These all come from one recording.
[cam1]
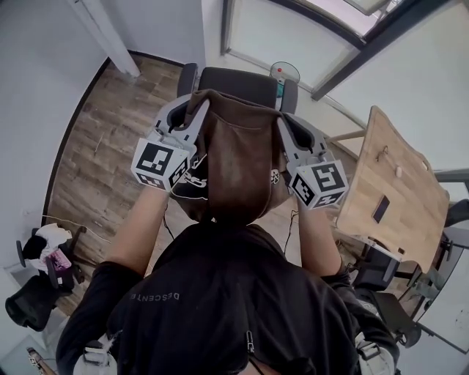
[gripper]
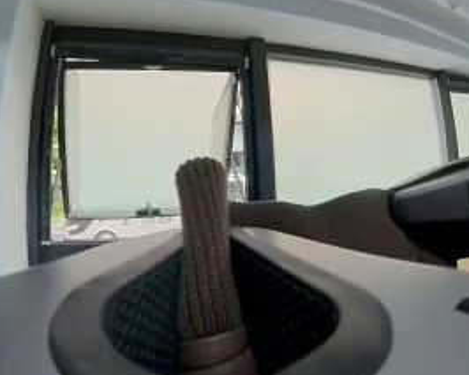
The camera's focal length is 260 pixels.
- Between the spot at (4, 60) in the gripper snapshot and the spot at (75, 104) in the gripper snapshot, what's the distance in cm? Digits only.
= 48.7
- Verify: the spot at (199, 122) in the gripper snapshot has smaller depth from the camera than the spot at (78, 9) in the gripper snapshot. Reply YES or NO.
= NO
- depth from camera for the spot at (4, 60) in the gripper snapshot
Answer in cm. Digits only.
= 54.2
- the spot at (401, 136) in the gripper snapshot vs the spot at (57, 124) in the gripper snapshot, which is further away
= spot at (401, 136) in the gripper snapshot
